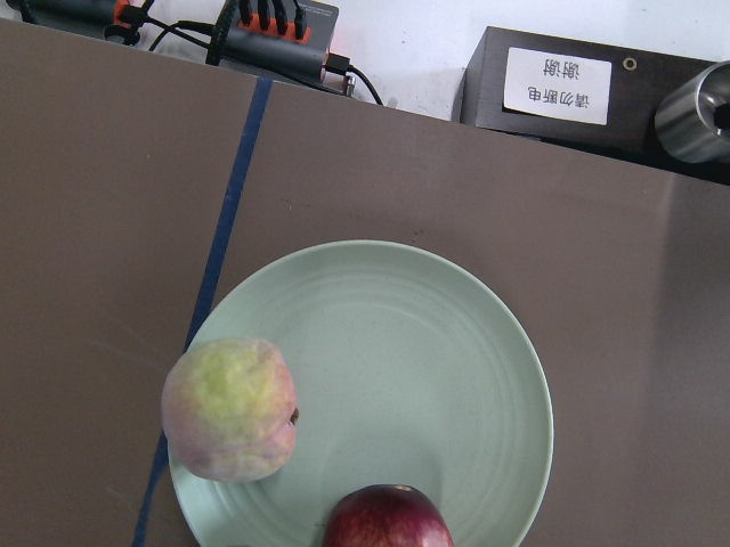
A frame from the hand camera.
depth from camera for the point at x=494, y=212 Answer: 0.351 m
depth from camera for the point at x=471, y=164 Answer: 0.353 m
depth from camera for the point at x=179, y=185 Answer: 0.346 m
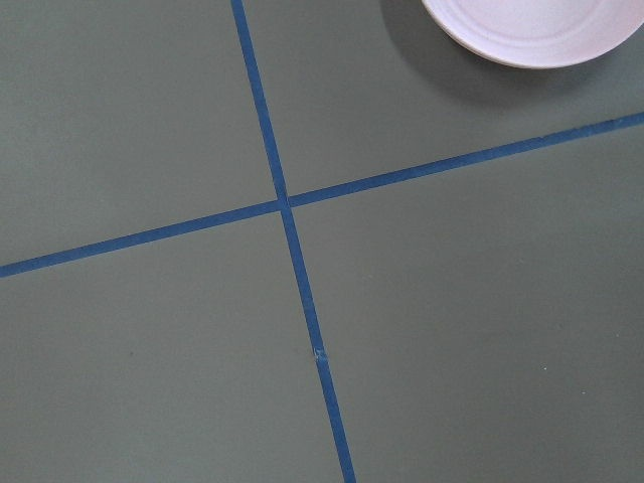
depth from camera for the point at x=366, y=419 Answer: 0.403 m
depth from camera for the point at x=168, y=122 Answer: 0.418 m
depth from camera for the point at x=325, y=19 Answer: 0.420 m
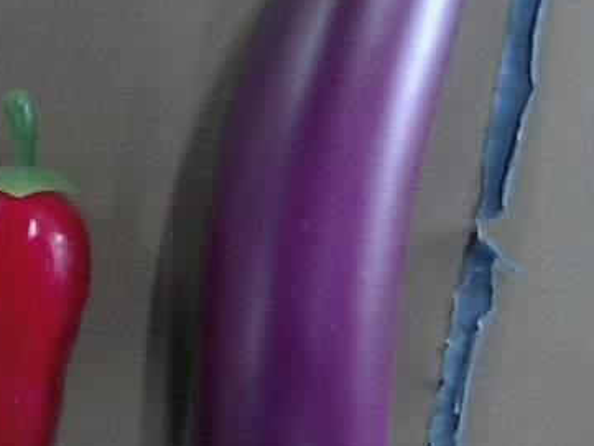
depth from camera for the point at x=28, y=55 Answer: 0.181 m
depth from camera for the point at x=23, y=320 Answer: 0.158 m
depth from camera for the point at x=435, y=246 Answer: 0.191 m
